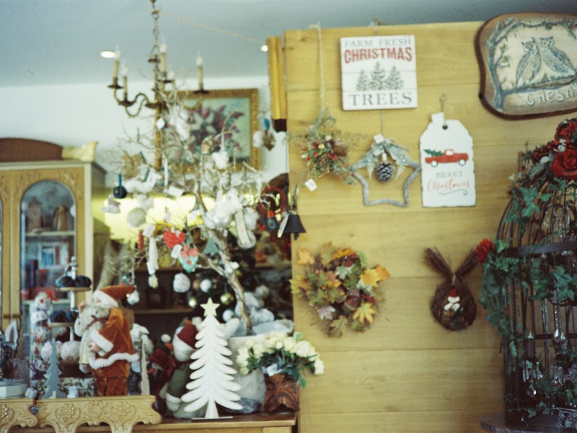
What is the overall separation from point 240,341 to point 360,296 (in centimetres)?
57

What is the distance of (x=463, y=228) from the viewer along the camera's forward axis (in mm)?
3053

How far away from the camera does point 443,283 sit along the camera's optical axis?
9.87 ft

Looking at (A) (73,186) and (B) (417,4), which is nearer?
(B) (417,4)

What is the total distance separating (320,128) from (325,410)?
1.26m

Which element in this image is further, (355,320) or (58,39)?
(58,39)

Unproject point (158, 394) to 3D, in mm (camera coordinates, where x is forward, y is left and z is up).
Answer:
(3102, 603, -825)

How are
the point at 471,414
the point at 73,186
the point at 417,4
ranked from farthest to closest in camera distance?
the point at 73,186 > the point at 417,4 > the point at 471,414

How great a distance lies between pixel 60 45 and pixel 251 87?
151 cm

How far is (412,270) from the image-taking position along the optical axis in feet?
9.98

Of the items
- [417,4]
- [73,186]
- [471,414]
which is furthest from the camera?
[73,186]

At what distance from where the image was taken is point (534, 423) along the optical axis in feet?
8.47

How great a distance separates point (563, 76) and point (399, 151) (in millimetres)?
832

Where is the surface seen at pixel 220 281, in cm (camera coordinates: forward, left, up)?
(430, 44, -42)

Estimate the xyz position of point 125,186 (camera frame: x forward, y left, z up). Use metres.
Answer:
(3.43, 0.84, 0.15)

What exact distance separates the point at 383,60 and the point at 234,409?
5.57 ft

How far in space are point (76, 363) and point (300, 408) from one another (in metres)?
1.06

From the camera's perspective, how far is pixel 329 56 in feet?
10.3

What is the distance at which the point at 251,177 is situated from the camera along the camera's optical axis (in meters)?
3.53

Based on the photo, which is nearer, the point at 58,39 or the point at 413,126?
the point at 413,126

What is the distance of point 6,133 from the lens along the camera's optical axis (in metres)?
5.35

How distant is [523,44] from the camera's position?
3100mm

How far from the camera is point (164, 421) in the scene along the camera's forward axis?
279 centimetres
